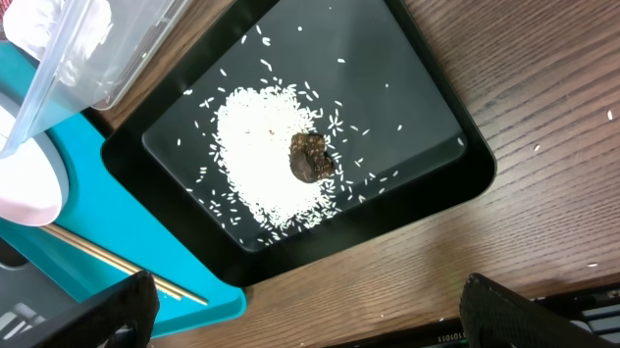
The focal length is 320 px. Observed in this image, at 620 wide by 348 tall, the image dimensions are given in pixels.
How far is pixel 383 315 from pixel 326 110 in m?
0.245

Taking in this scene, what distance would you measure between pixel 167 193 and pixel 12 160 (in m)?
0.213

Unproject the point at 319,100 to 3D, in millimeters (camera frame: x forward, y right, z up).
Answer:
(243, 7, 56)

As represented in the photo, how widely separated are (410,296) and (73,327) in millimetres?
322

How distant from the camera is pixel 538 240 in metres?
0.262

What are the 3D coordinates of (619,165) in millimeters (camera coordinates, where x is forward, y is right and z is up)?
(218, 212, 6)

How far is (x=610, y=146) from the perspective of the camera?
0.701 ft

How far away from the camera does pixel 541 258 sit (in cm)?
27.0

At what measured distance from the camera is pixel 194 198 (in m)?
0.329

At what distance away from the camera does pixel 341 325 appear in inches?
15.10

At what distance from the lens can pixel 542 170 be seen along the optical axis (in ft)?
0.762

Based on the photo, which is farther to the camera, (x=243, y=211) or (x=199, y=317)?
(x=199, y=317)

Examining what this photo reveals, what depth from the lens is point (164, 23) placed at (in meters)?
0.234

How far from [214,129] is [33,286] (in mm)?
426

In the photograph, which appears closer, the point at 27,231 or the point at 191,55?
the point at 191,55

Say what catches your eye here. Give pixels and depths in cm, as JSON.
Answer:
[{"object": "black tray", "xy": [427, 115], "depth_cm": 23.0}]

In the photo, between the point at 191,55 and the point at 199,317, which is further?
the point at 199,317

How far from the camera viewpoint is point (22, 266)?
1.517 ft
